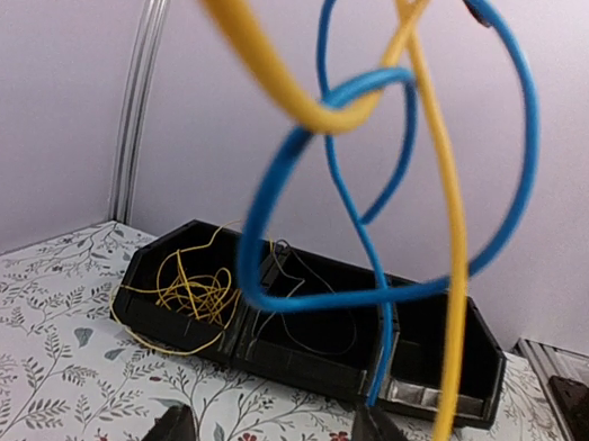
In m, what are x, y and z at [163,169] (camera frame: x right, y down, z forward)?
(-0.225, -0.090, 0.635)

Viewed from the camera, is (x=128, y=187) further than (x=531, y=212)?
Yes

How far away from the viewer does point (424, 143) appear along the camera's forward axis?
519 millimetres

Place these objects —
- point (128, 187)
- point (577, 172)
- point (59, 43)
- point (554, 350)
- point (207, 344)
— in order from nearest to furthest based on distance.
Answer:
point (207, 344)
point (59, 43)
point (577, 172)
point (554, 350)
point (128, 187)

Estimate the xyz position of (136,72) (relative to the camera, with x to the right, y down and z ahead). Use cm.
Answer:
(-26.9, -25.7, 59.1)

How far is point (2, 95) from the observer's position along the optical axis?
0.361 meters

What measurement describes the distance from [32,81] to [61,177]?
160mm

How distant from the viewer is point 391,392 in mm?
294

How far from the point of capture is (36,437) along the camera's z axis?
19.0cm

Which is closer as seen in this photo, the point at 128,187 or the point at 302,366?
the point at 302,366

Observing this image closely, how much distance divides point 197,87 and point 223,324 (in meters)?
0.400

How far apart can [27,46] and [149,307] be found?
37.1 cm

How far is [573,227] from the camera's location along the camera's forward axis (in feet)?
1.581

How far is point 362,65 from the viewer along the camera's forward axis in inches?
20.47

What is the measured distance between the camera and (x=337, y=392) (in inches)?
11.95

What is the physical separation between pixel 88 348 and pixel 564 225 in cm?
63.4

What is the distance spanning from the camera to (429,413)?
0.957 ft

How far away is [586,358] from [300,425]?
1.799 ft

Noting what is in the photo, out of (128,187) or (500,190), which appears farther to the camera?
(128,187)

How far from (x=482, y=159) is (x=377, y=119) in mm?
162

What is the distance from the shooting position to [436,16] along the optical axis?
0.477 m

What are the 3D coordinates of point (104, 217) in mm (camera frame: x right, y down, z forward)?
(-345, -6, 638)

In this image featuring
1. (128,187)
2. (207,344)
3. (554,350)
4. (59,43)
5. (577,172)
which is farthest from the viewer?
(128,187)
